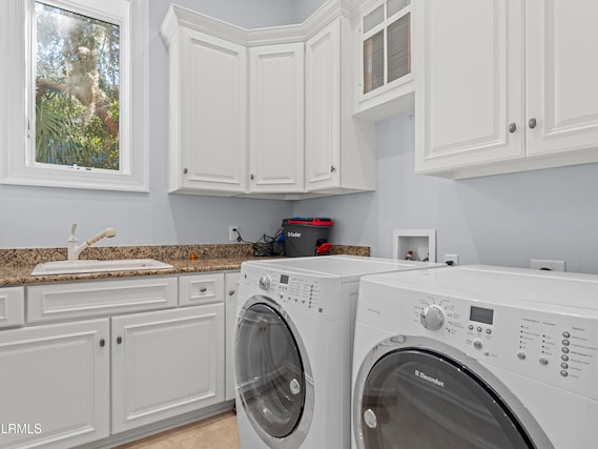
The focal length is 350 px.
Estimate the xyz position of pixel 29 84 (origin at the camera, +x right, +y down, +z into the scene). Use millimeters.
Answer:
(-1633, -849, 2137)

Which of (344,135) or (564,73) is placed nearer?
(564,73)

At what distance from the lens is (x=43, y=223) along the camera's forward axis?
210 centimetres

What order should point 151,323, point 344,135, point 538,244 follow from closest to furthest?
point 538,244, point 151,323, point 344,135

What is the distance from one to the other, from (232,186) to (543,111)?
5.86 ft

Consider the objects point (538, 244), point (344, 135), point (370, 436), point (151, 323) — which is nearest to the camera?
point (370, 436)

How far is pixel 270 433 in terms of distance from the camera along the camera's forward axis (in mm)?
1447

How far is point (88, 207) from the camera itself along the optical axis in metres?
2.24

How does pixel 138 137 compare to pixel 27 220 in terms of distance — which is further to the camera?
pixel 138 137

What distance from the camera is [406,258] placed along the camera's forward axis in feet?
6.95

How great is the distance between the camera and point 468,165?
143 centimetres

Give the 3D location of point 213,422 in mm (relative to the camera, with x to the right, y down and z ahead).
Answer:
(-495, 1148, 2060)

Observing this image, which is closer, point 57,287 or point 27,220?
point 57,287

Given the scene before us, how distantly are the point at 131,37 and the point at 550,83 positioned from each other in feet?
8.09

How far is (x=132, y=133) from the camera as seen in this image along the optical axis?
2410mm

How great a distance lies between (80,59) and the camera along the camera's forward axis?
2.33 metres

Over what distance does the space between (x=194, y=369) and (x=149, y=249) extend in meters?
0.90

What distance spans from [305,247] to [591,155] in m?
1.67

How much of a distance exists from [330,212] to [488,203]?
117 centimetres

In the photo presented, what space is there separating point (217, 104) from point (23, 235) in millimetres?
1402

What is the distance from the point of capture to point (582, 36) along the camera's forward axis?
1107 millimetres

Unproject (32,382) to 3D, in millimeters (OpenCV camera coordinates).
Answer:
(-1170, 690, 1544)

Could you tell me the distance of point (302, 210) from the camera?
298 cm
